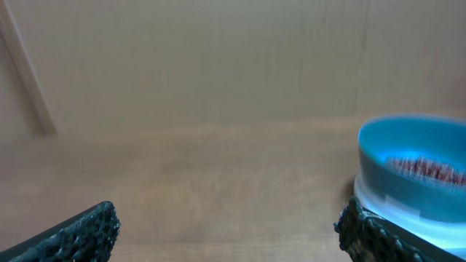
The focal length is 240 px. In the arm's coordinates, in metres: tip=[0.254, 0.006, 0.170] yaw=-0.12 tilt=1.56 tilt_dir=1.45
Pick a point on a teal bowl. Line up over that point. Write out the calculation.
Teal bowl: at (405, 135)
Going straight down, the gripper lands: below the picture
Offset right in the picture ≈ 0.252 m
Offset up in the picture ≈ 0.242 m
Picture right, in the arm's axes = (cos(yaw), sin(yaw)) = (cos(-0.12), sin(-0.12)) = (0.993, -0.120)
Picture up, in the arm's axes = (-sin(yaw), cos(yaw)) = (0.120, 0.993)
Move = offset right * picture right + offset up * picture up = 0.252 * (0.993, -0.120) + 0.242 * (0.120, 0.993) = (0.279, 0.210) m
Target = tip + move = (0.254, 0.006) + (0.279, 0.210) = (0.533, 0.216) m
Distance to move = sqrt(0.279^2 + 0.210^2) = 0.349 m
Lined up to begin with (within 0.02 m)? 0.349 >= 0.02, so no
